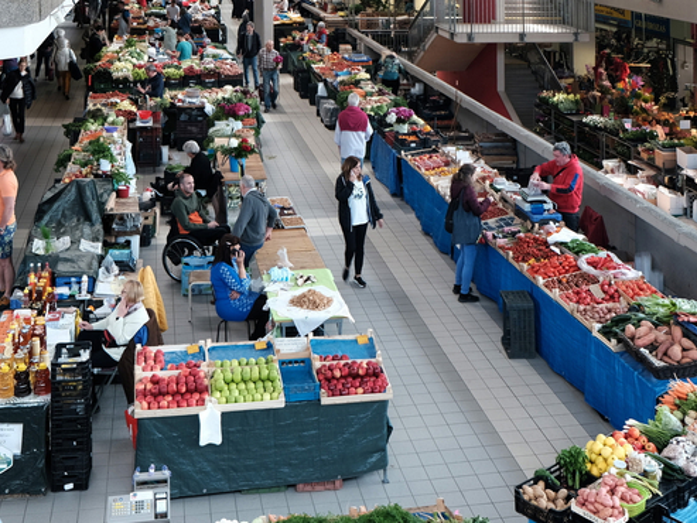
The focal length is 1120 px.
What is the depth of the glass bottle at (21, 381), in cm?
865.6
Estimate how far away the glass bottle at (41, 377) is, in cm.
875.8
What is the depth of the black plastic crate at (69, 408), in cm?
858.6
